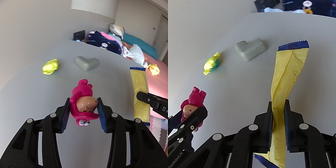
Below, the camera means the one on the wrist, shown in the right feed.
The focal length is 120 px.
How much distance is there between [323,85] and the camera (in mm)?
165

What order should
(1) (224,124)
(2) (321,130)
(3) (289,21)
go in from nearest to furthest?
(2) (321,130)
(1) (224,124)
(3) (289,21)

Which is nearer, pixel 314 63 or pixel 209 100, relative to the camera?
pixel 314 63

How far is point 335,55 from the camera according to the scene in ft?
0.585

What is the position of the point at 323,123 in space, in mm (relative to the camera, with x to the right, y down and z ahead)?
(99, 59, 138)

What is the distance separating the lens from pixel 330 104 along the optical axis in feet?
0.478

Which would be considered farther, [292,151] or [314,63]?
[314,63]

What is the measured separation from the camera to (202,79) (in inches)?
13.32

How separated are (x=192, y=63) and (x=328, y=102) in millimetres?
446

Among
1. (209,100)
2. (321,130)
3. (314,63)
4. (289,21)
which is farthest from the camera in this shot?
(289,21)

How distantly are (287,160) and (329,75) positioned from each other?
153mm

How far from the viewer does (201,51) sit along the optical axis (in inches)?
16.36

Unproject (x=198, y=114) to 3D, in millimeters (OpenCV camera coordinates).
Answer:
(-75, 42, 146)

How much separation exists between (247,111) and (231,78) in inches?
3.88

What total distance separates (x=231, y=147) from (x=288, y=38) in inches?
10.39

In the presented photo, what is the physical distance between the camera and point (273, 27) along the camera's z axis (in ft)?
1.049

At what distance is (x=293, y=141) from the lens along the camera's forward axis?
0.211 ft

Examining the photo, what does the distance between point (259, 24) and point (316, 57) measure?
246mm

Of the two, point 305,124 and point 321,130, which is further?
point 321,130

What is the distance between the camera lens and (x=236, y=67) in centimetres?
28.8

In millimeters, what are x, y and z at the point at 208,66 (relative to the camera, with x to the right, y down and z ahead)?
(-121, -44, 306)

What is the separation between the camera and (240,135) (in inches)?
2.91

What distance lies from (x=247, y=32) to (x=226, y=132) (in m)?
0.306
